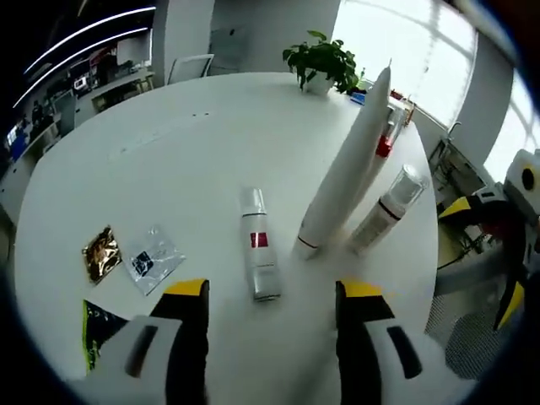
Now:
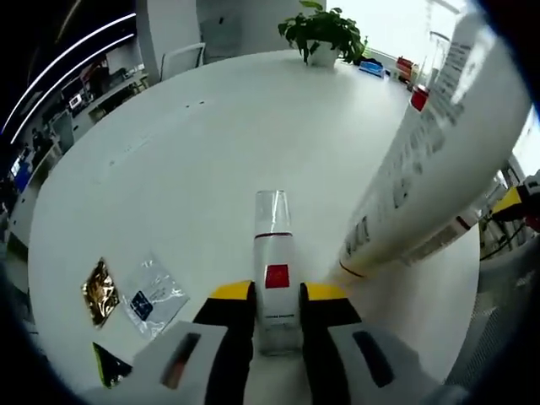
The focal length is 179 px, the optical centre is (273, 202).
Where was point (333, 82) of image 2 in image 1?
[324, 109]
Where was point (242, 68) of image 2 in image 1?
[244, 86]
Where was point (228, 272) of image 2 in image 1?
[219, 241]
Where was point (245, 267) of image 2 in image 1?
[233, 237]
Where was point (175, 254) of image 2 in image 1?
[178, 225]
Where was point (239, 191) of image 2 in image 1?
[233, 187]
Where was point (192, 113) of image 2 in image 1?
[198, 121]
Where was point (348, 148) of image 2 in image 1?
[322, 166]
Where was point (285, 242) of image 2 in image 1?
[262, 219]
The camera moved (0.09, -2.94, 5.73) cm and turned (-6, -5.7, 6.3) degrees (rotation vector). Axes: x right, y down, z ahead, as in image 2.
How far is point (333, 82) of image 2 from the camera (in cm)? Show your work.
In image 1: (324, 109)
Lens distortion: too large to triangulate
Depth by eye ≈ 43.6 cm
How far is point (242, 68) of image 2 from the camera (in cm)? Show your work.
In image 1: (244, 86)
Lens distortion: too large to triangulate
Depth by eye ≈ 53.8 cm
